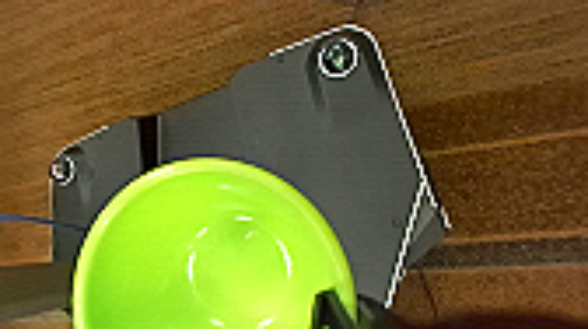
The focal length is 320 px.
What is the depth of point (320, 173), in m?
0.42
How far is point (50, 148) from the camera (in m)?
0.91
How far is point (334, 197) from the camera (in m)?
0.41
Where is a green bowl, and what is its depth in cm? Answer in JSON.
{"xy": [211, 253], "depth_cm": 17.1}
